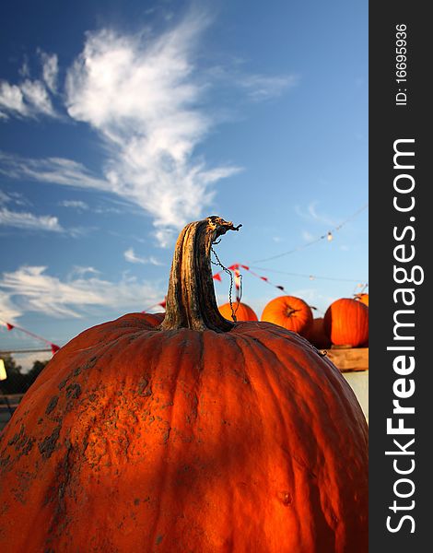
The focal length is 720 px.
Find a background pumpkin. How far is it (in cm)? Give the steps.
Position in the image: (288, 313)
Edge pixels: (264, 307), (311, 321)
Size in pixels = sqrt((311 - 264)**2 + (321 - 307)**2) = 49 px
Physical size ~ 28.0 cm
Distance from the camera = focal length * physical size / size in pixels = 720 * 28.0 / 49 = 411.4 cm
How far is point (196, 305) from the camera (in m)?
1.971
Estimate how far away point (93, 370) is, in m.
1.852
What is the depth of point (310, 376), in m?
1.887
